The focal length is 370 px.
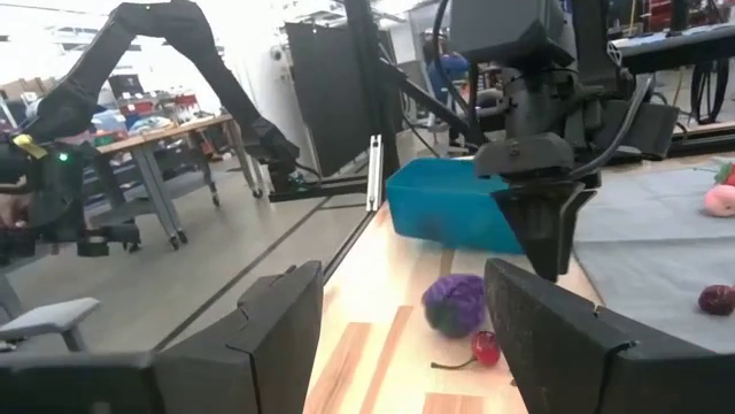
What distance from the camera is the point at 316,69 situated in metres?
3.54

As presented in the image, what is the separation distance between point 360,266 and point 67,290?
3.35 m

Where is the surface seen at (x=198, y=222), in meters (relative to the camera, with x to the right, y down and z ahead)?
(-1.752, 0.139, 3.834)

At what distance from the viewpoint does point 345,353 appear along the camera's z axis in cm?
31.3

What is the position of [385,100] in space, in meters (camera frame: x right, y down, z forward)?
(0.031, -0.194, 0.670)

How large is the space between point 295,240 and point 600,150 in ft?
8.89

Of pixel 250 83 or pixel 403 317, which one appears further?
pixel 250 83

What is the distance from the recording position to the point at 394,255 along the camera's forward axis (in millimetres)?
463

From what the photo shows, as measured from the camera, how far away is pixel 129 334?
6.666 ft

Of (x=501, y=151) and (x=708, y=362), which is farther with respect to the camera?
(x=501, y=151)

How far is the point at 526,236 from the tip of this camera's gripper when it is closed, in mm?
191

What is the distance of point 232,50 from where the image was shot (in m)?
3.64

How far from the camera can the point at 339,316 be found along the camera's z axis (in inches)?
14.40

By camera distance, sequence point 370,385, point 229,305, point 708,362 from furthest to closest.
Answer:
1. point 229,305
2. point 370,385
3. point 708,362

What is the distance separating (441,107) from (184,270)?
8.656 ft

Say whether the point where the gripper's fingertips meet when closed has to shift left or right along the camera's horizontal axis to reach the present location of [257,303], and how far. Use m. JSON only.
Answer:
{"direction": "left", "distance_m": 0.033}

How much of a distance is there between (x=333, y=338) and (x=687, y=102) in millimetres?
1626

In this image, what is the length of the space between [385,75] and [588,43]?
41.8 centimetres

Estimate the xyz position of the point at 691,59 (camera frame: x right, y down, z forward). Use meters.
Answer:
(0.765, -0.353, 0.873)

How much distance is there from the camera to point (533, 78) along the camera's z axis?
0.28 meters

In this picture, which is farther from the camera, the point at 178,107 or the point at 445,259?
the point at 178,107

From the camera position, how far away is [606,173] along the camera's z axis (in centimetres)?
56.8

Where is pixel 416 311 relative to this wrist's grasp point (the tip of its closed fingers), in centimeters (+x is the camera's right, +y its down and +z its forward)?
(3.5, 7.7, 24.0)

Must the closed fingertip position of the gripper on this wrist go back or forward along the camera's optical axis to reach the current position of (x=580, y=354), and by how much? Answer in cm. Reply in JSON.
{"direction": "back", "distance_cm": 4.4}

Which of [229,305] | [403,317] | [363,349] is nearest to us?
[363,349]

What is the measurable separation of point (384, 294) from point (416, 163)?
0.792 ft

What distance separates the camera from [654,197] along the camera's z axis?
45.7 cm
